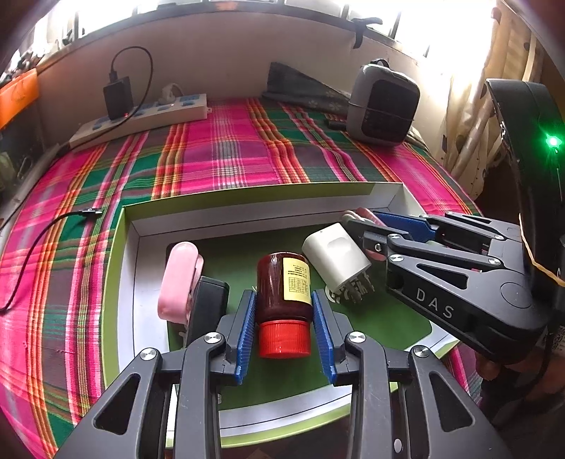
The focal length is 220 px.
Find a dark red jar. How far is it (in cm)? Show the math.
Location: (282, 282)
Opposite edges: (257, 305), (311, 305)
Size in pixels = 311 − 257 = 54 px
Actual size ≈ 2.8 cm
Distance = focal length × actual size ÷ size in pixels = 220 × 2.8 ÷ 54 = 11.4 cm
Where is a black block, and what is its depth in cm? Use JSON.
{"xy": [206, 303], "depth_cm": 10.3}
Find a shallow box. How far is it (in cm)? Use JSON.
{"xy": [247, 197], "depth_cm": 15.2}
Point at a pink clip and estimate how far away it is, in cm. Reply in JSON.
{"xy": [178, 278], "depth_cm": 11.0}
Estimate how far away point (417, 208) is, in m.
0.169
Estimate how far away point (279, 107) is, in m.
0.355
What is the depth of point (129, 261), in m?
0.123
